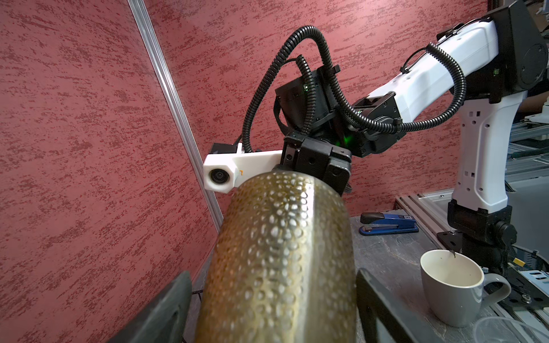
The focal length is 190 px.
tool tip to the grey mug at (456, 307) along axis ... 127 mm
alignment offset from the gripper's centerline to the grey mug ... 308 mm right; 250 mm down
